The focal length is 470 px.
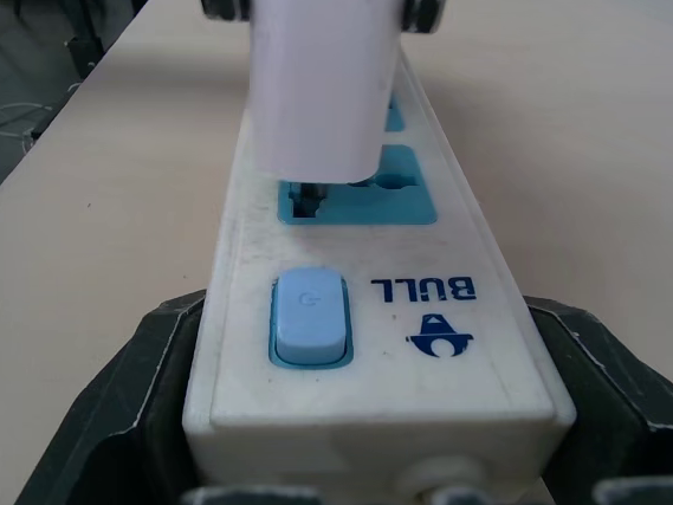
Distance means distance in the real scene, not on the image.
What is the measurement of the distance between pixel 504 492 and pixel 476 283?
3.3 centimetres

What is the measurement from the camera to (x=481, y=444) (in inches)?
2.55

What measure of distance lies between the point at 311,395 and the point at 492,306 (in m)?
0.03

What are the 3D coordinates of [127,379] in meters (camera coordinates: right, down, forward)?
(-0.029, 0.017, 0.063)

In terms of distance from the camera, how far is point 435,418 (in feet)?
0.20

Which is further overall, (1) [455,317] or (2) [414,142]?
(2) [414,142]

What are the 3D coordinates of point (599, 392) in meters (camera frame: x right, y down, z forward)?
(0.035, 0.019, 0.063)

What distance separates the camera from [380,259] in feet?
0.27

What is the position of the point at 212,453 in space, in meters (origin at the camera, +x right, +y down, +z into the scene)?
(-0.017, 0.027, 0.062)

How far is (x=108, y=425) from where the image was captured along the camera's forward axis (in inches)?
2.21

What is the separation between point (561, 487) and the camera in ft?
0.23

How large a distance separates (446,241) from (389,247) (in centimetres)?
1.1

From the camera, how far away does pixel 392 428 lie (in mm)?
62

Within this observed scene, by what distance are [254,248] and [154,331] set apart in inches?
0.89

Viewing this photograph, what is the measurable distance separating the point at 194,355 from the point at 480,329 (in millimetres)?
43

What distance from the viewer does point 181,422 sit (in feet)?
0.21

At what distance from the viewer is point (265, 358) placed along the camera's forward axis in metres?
0.07

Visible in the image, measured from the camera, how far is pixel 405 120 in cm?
12.5

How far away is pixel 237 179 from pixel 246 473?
61 millimetres

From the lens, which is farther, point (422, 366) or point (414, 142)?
point (414, 142)

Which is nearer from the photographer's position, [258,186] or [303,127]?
[303,127]
